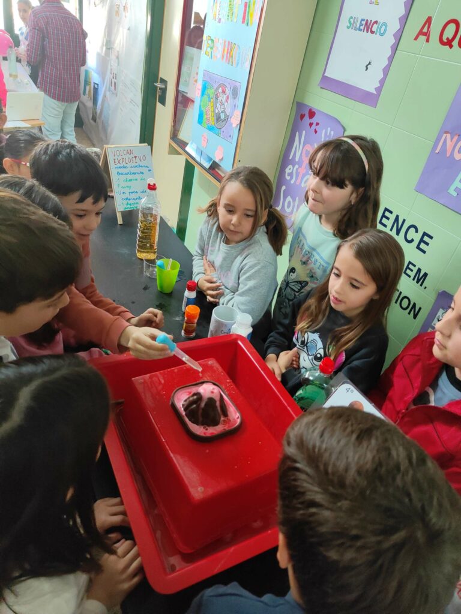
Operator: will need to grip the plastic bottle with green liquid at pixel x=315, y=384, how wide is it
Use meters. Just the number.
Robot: 0.062
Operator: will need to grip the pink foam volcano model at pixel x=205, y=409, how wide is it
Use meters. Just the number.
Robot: 0.126
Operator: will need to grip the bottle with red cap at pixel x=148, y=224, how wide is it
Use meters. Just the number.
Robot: 0.066
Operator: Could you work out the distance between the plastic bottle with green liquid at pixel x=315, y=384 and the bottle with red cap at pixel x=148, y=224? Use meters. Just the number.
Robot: 0.722
